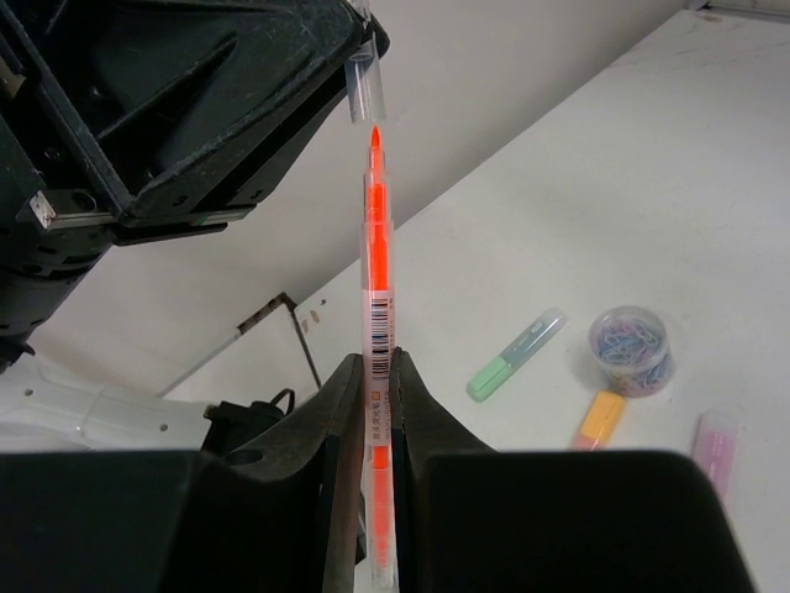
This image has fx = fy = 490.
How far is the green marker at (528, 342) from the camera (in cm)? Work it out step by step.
Physical size ≈ 12.2 cm
Edge pixels: (470, 396), (561, 312)
Size in pixels = √((561 - 470)² + (396 - 312)²) = 124 px
Distance = focal length · physical size / size in pixels = 490 · 12.2 / 124 = 48.2 cm
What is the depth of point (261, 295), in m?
0.740
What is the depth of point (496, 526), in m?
0.032
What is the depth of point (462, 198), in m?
0.671
